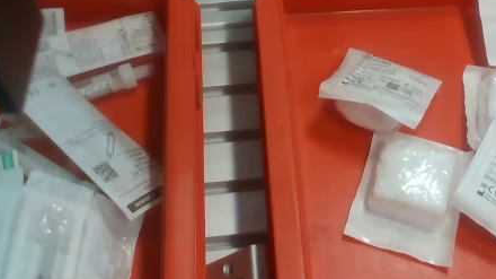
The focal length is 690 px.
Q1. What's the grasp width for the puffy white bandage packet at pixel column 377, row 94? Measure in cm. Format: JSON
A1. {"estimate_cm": 6.8}

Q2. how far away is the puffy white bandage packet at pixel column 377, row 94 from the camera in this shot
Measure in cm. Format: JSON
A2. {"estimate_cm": 45.7}

